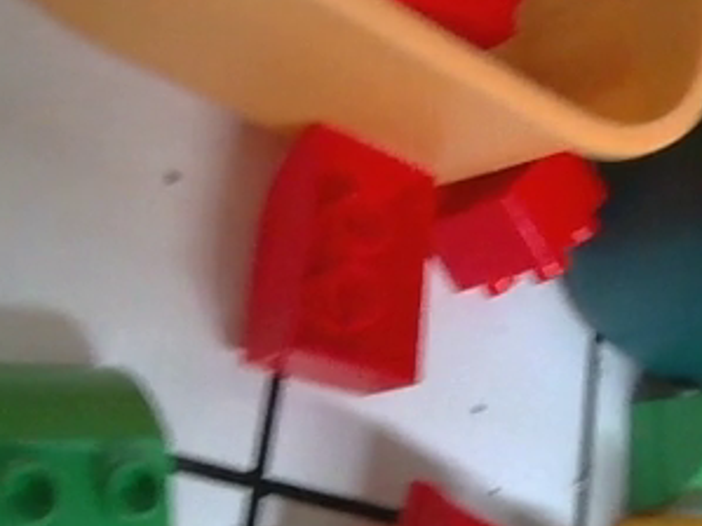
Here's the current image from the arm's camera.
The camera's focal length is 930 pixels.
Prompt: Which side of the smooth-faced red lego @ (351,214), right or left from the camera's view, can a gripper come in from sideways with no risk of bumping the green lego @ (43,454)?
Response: right

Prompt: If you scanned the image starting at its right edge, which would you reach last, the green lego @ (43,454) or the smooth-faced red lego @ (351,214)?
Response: the green lego

